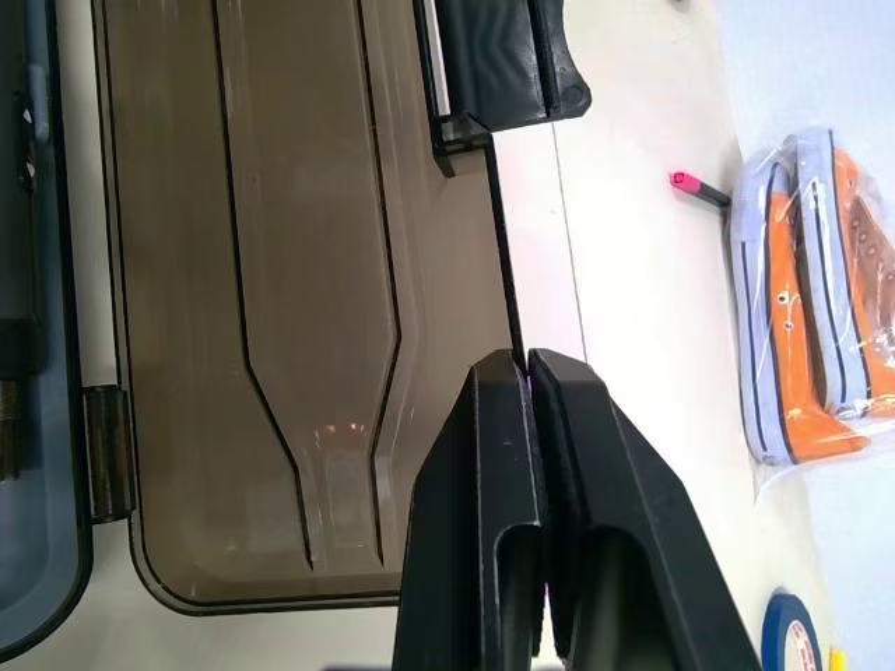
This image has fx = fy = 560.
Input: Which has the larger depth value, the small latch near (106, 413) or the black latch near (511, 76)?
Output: The small latch
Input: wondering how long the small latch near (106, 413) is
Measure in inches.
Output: About 1.3 in
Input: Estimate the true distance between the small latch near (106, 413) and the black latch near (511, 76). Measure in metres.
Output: About 0.121 m
